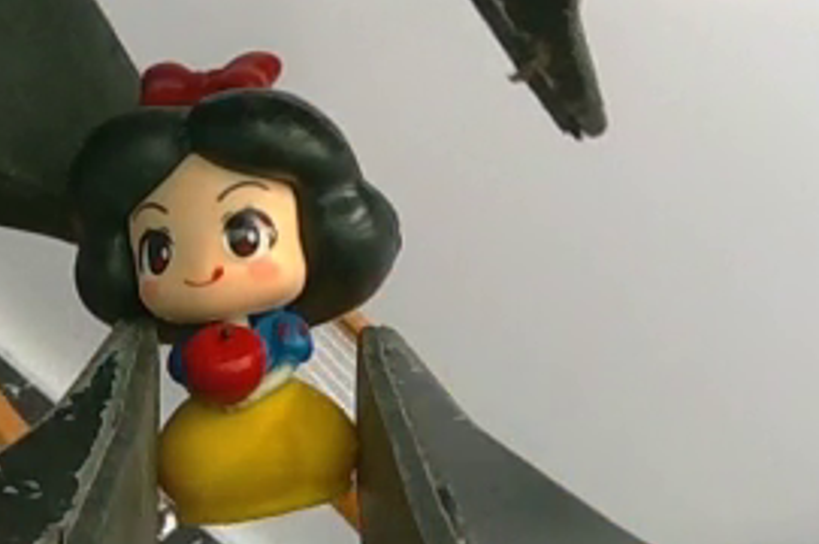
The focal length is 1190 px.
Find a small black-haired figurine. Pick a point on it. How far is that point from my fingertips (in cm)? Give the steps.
Where the fingertips would meet: pixel (257, 346), depth ≈ 14.9 cm
Small black-haired figurine: pixel (231, 216), depth ≈ 13.4 cm
Forward = object depth − fingertip depth = 13.4 − 14.9 = -1.5 cm
Right of the fingertips ≈ -0.3 cm
Down from the fingertips ≈ -1.7 cm
Distance = √(forward² + right² + down²) = √((-1.5)² + (-0.3)² + (-1.7)²) = 2.3 cm
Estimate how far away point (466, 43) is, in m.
0.708
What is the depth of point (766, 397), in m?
0.719
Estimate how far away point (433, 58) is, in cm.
71.5
